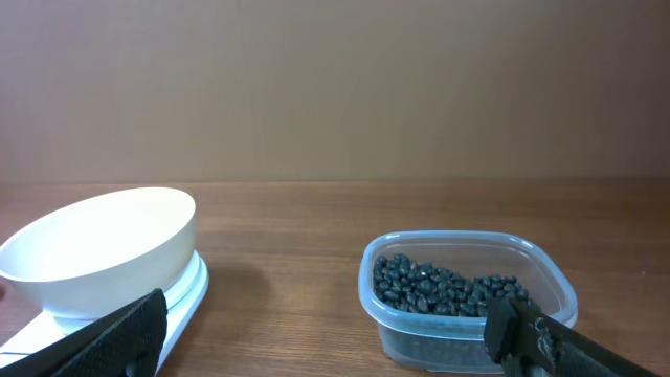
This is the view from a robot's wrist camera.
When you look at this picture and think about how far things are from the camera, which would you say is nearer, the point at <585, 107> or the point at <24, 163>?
the point at <585, 107>
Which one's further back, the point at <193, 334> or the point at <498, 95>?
the point at <498, 95>
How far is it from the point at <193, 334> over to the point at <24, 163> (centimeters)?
68.7 cm
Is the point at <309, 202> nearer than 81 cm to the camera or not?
yes
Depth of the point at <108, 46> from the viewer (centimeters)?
58.9 cm
